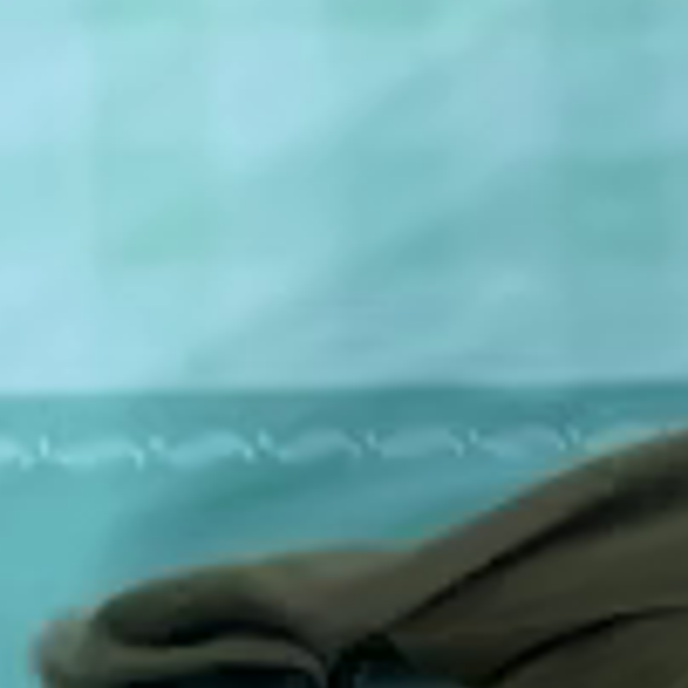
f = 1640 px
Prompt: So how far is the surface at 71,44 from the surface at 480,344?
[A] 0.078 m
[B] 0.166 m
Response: B

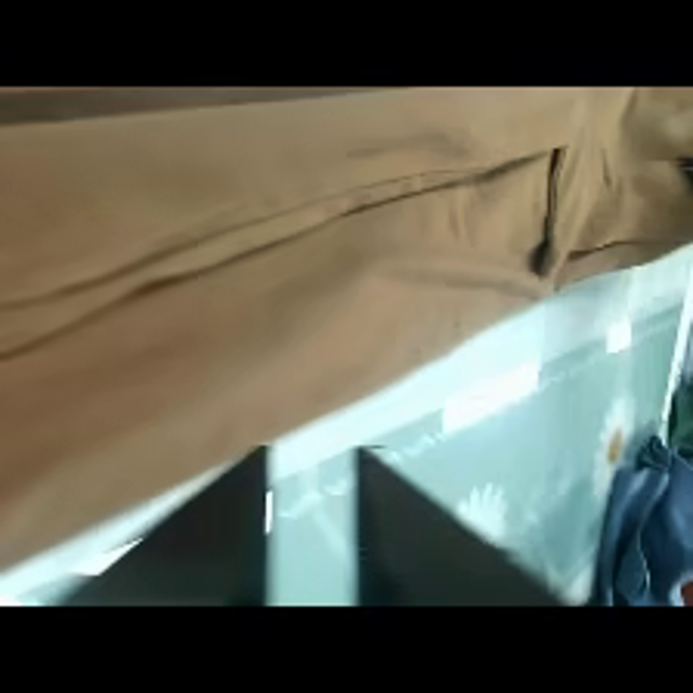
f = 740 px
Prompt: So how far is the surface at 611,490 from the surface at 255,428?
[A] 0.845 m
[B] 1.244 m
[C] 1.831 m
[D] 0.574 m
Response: D

